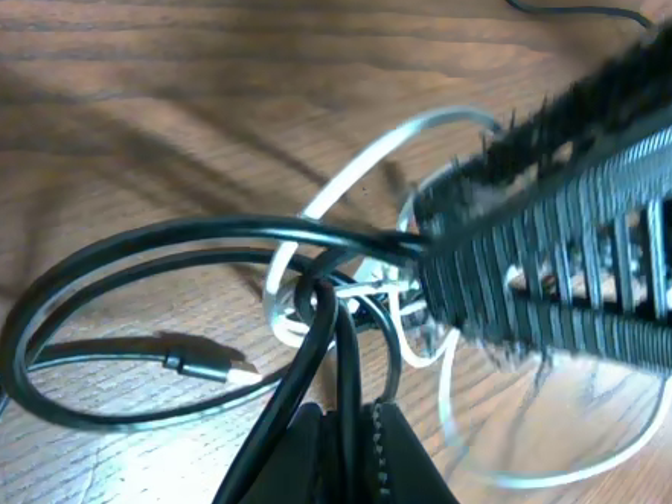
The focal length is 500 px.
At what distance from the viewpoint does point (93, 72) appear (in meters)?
0.175

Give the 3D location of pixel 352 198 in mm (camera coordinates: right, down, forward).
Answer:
(8, -25, 233)

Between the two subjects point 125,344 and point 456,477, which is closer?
point 125,344

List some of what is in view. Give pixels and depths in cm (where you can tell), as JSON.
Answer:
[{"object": "white cord", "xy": [375, 148]}, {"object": "black cord", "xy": [89, 268]}, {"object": "small plug", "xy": [203, 361], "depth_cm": 18.8}]

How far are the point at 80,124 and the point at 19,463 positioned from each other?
0.112m

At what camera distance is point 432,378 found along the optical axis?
252 mm

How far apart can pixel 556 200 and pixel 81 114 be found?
0.524ft

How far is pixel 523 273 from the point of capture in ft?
0.284

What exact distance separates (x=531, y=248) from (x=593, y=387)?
11.96 inches

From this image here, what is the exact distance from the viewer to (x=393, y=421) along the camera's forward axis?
0.274ft

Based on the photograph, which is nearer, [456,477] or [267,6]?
[267,6]

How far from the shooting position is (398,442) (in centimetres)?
7.6

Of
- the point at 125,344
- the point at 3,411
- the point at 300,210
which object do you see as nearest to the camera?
the point at 3,411

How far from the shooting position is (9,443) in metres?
0.155

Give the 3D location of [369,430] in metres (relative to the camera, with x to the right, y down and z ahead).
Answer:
(0.006, 0.030, 0.083)

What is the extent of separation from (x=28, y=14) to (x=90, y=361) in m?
0.117

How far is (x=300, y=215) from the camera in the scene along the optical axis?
0.214 metres

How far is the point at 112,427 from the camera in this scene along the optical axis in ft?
0.559
